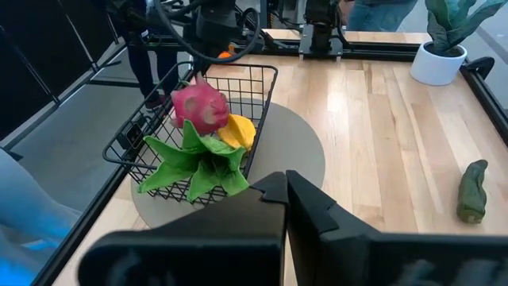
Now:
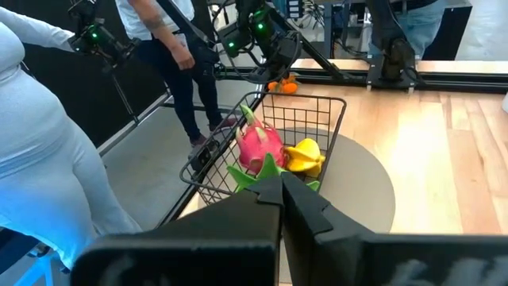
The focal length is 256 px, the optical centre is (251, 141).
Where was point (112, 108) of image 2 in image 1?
[21, 87]
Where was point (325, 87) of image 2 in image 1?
[261, 57]
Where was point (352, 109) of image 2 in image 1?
[286, 78]
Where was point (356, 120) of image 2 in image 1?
[290, 88]
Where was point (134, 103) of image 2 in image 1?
[50, 81]
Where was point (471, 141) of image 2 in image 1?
[387, 103]
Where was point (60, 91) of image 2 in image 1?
out of view
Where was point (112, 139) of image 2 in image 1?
[26, 124]
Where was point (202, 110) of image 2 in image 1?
[134, 86]
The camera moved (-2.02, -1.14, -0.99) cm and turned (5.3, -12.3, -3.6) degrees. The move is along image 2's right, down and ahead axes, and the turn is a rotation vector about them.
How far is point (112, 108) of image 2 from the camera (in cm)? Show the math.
In image 1: (21, 87)
Lens distortion: small
With the camera's turn undone = (21, 87) rotated by (-5.3, 12.3, 3.6) degrees = (110, 107)
Shift in x = 110 - 112 = -2 px, too small to triangulate
Estimated depth ~ 228.5 cm
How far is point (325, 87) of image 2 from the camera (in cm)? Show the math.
In image 1: (261, 57)
Lens distortion: small
With the camera's turn undone = (261, 57) rotated by (-5.3, 12.3, 3.6) degrees = (321, 83)
Shift in x = 321 - 325 = -4 px, too small to triangulate
Estimated depth ~ 79.6 cm
